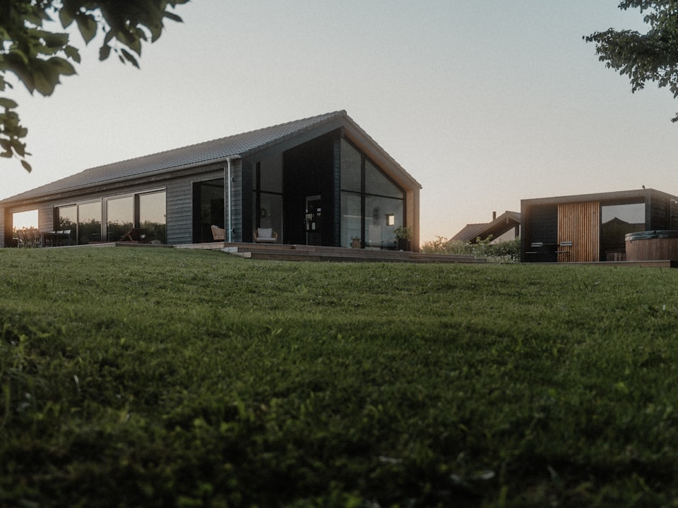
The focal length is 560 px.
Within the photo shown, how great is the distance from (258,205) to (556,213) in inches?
479

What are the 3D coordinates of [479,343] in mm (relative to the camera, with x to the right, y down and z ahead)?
(1024, 657, 4096)

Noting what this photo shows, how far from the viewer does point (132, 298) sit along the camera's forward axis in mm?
5894

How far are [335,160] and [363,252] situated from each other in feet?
10.0

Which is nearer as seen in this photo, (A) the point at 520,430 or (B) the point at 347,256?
(A) the point at 520,430

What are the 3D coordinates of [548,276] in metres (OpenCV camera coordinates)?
(2.95, 0.32, 7.89)

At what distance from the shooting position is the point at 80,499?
2121 millimetres

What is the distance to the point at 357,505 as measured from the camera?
2091mm

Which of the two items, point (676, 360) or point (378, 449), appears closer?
point (378, 449)

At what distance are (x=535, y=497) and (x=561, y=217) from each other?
2191cm

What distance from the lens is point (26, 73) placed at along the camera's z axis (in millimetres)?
2748

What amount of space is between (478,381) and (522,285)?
4275mm

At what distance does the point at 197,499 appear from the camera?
6.92 feet

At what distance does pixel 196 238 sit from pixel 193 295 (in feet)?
34.9

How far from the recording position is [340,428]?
8.72 ft

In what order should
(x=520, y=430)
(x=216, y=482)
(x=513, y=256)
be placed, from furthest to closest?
(x=513, y=256), (x=520, y=430), (x=216, y=482)

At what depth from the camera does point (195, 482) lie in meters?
2.26

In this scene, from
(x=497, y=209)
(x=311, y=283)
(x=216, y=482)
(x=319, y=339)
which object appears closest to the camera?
(x=216, y=482)

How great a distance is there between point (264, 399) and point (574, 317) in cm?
336

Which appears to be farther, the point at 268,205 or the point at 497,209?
the point at 497,209

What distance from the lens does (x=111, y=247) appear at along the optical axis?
13646 mm

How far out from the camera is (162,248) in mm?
13884

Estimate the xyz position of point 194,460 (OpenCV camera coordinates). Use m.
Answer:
(-0.60, 0.86, 2.37)
